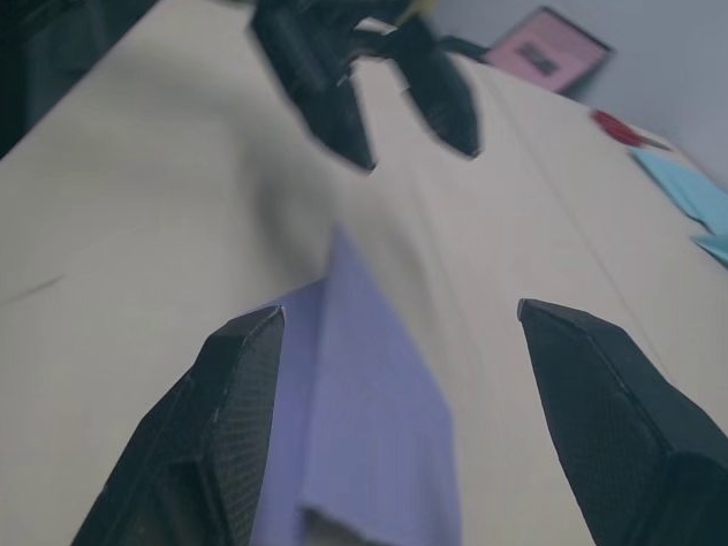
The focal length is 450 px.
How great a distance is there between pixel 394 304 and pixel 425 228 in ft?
0.275

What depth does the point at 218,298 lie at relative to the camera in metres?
0.205

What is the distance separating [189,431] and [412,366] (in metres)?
0.168

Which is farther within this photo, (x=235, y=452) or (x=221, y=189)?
(x=221, y=189)

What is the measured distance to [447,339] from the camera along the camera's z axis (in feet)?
0.819

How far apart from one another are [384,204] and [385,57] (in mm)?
113

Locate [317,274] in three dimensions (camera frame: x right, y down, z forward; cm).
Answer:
(-2.4, 0.1, 23.7)

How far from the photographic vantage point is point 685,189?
66.0 centimetres

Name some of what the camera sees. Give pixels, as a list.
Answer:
- paper [366,387]

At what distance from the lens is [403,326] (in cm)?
23.8

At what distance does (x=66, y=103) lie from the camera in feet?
0.837

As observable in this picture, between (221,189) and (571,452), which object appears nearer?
(571,452)

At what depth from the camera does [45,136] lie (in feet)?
0.766

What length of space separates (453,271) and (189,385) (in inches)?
9.49

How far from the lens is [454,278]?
0.951ft

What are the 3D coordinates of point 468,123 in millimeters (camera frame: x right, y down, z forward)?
(47, -67, 201)

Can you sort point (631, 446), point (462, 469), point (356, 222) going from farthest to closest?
point (356, 222) > point (462, 469) > point (631, 446)

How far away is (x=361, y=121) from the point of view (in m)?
0.197
